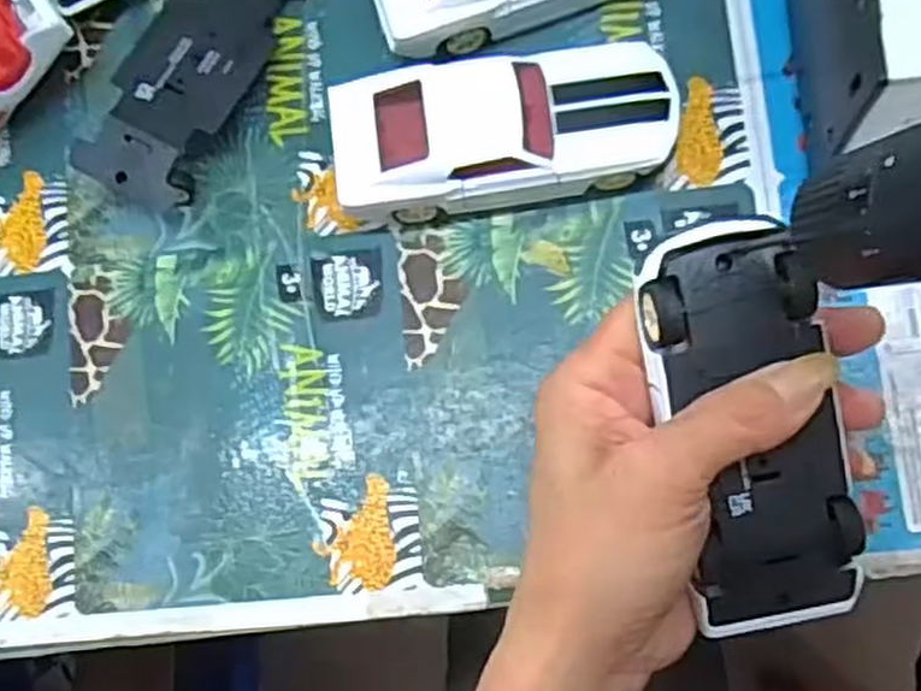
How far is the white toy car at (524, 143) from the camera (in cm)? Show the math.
Edge pixels: (331, 149), (680, 109)
Real size ≈ 13.5 cm
Size in the image = √((680 − 331)² + (149 − 109)²) = 351 px
Focal length ≈ 900 px
Depth = focal length × real size ÷ size in the image = 900 × 13.5 ÷ 351 = 34.6 cm
